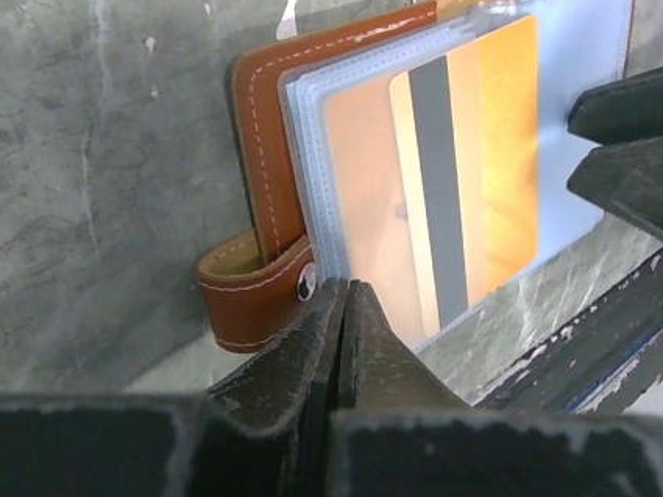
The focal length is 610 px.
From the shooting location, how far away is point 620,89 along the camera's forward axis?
179 millimetres

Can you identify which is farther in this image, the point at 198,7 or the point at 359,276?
the point at 359,276

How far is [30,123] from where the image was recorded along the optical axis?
4.28 inches

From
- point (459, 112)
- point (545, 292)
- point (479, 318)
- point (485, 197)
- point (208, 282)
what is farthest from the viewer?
point (545, 292)

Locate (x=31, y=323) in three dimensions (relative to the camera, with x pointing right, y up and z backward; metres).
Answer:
(-0.058, -0.014, -0.124)

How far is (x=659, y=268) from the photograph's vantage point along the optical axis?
0.324m

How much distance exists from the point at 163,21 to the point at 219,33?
0.47 inches

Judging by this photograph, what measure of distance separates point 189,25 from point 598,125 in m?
0.133

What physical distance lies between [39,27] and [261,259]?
0.217 feet

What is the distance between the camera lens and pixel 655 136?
184 mm

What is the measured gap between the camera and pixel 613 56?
7.60 inches

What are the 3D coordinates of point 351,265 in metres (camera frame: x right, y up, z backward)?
(0.005, -0.004, -0.155)

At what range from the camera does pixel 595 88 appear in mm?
185

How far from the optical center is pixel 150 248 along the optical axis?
0.435 feet

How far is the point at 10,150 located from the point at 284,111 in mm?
52

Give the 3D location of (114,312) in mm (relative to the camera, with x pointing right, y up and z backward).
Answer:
(-46, -13, -134)

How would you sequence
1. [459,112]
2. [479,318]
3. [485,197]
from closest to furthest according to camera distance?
[459,112], [485,197], [479,318]

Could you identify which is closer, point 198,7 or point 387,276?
point 198,7

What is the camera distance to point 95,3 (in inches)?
4.20

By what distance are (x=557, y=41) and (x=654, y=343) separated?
10.02 inches

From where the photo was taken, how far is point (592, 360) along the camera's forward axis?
31.1 centimetres

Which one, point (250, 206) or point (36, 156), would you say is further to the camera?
point (250, 206)
